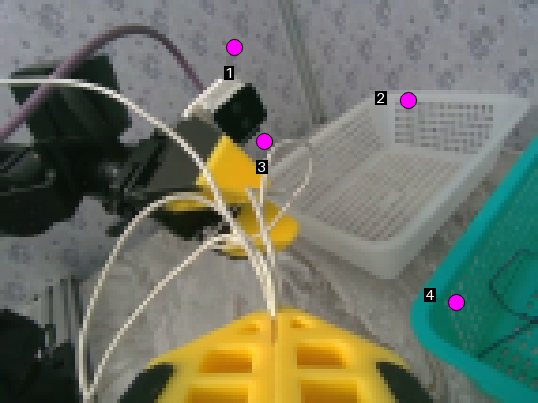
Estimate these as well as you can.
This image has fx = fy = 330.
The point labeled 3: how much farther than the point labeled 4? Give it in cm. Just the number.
58.7
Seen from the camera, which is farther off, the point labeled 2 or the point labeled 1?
point labeled 1
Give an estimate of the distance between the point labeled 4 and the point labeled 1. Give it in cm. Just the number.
68.5
